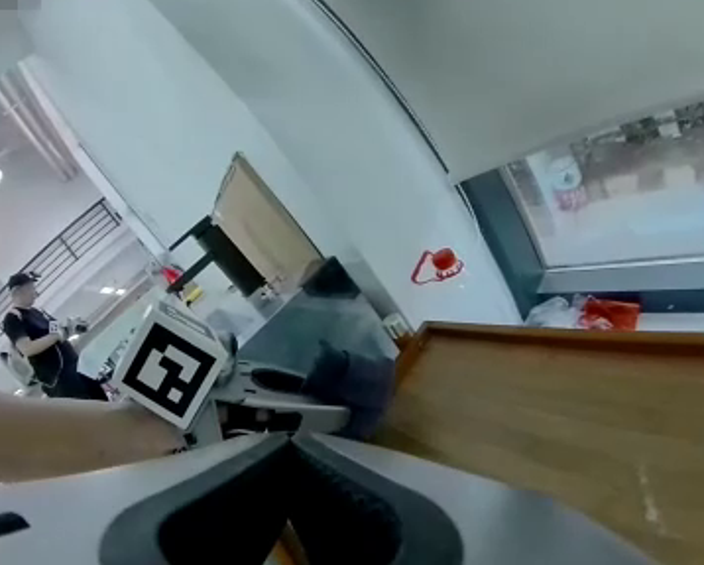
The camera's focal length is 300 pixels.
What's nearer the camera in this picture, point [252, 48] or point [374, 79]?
Going with point [252, 48].
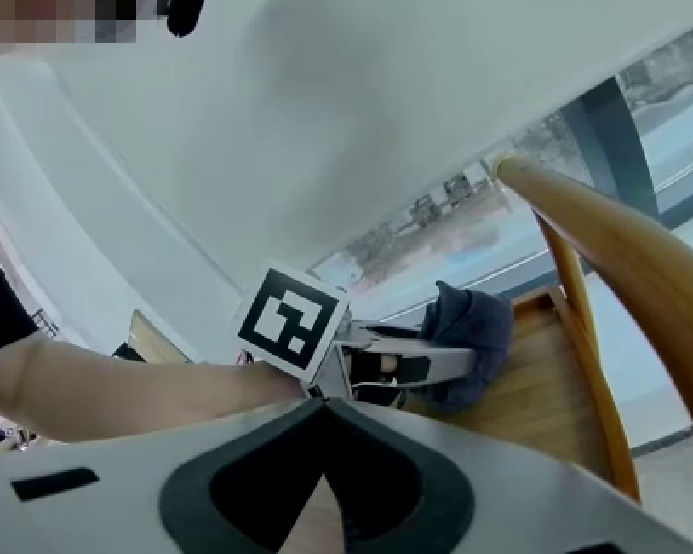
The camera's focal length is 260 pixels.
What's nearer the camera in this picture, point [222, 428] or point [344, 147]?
Going with point [222, 428].
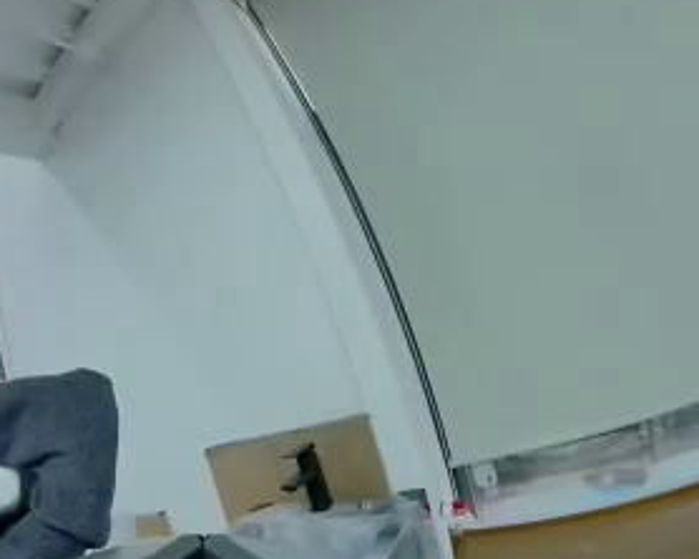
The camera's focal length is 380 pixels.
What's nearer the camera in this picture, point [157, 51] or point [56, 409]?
Going with point [56, 409].
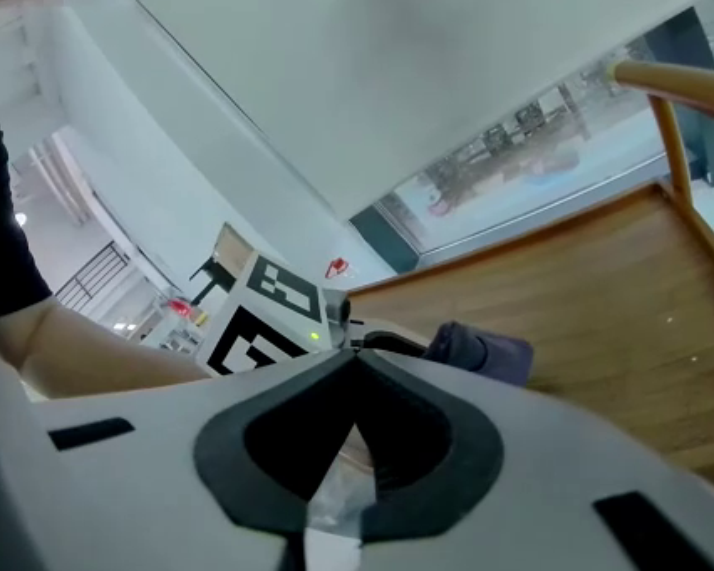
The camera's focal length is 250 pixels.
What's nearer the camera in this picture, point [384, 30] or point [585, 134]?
Going with point [384, 30].
